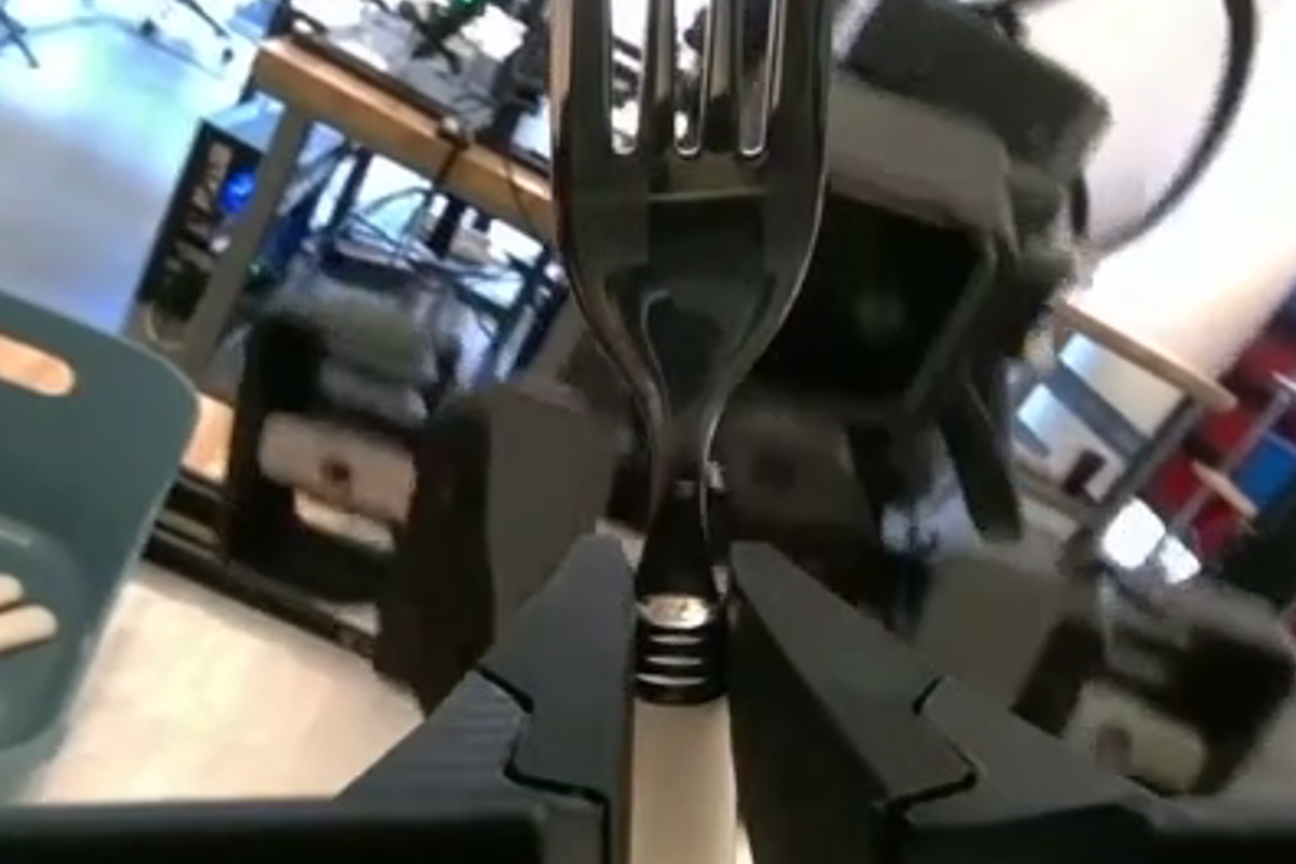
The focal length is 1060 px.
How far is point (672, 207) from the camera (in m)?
0.098
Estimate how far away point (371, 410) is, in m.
0.202
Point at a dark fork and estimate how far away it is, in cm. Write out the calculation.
Pixel: (682, 217)
Edges: (560, 248), (809, 255)
Apparent span = √((809 − 560)² + (255 − 248)²) = 249 px
True span ≈ 2.3 cm
Distance from the camera = focal length × true span ÷ apparent span = 1060 × 2.3 ÷ 249 = 9.8 cm
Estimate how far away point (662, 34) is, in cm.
9.5
